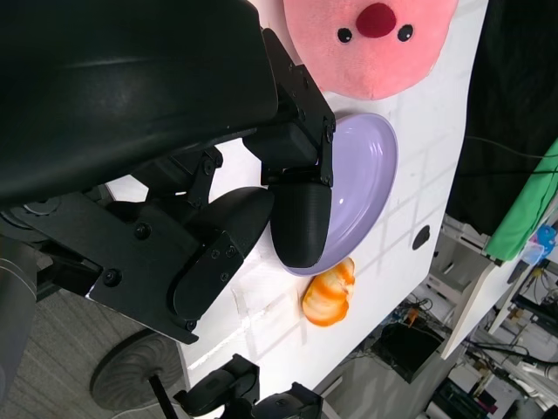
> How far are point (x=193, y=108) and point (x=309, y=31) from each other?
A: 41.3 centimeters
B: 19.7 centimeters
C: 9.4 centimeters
B
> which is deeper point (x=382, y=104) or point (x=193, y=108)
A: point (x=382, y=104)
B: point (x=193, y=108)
A
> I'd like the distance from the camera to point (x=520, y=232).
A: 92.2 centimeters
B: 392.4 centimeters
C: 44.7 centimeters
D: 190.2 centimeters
A
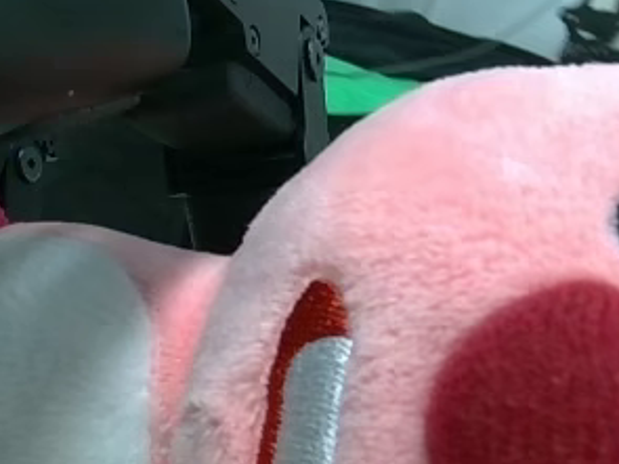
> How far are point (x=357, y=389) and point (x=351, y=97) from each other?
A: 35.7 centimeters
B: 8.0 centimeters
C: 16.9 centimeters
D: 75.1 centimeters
D
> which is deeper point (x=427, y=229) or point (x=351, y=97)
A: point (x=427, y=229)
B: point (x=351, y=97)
B
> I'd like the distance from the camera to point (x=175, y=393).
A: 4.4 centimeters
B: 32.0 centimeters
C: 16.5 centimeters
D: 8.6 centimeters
D
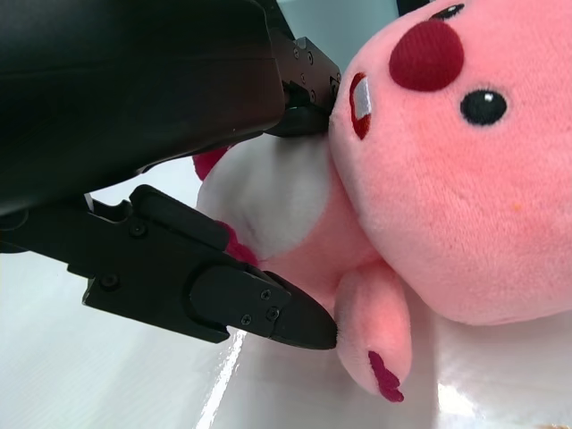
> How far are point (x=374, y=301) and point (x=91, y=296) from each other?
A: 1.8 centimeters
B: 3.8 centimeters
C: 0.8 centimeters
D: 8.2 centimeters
D
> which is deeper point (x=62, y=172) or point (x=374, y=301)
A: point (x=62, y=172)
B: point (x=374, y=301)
B
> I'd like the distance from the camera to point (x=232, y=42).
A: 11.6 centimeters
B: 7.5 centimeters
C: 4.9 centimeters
B
